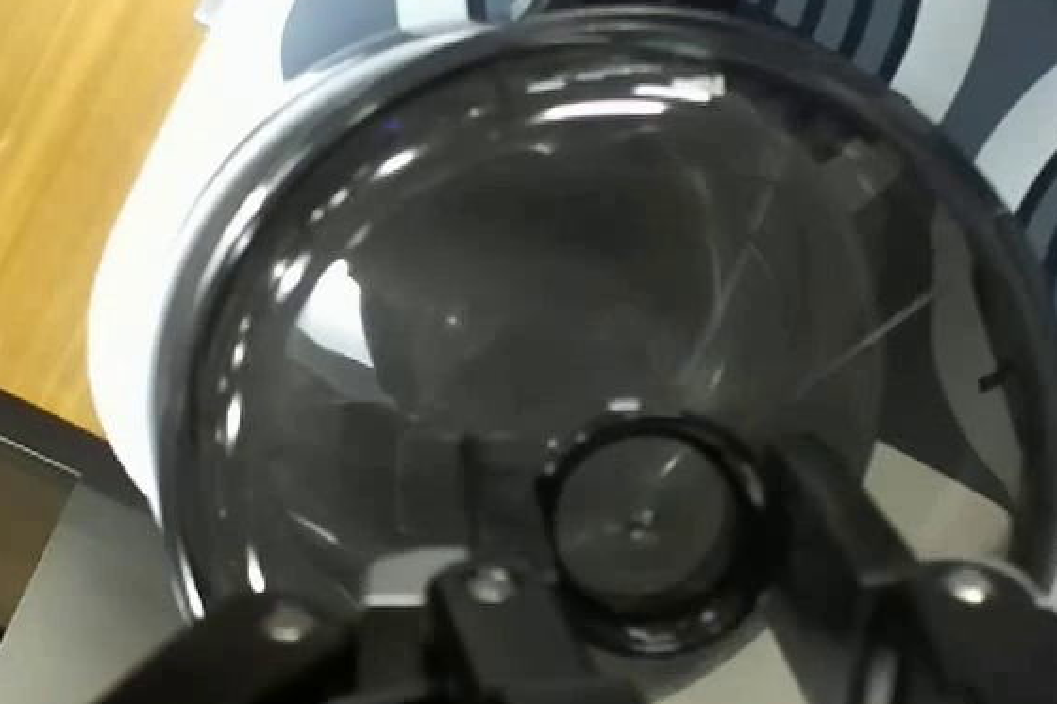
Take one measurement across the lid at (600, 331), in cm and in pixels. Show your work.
Actual size ≈ 11.4 cm
Edge pixels: (167, 331), (1054, 331)
Apparent size = 1054 - 167 = 887 px
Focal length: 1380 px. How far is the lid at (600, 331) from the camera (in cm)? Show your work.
Depth = focal length × actual size / apparent size = 1380 × 11.4 / 887 = 17.7 cm
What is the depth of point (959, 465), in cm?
18.2
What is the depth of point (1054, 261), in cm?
29.0
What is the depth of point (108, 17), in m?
0.788
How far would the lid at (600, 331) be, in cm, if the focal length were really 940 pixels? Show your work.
Depth = focal length × actual size / apparent size = 940 × 11.4 / 887 = 12.1 cm
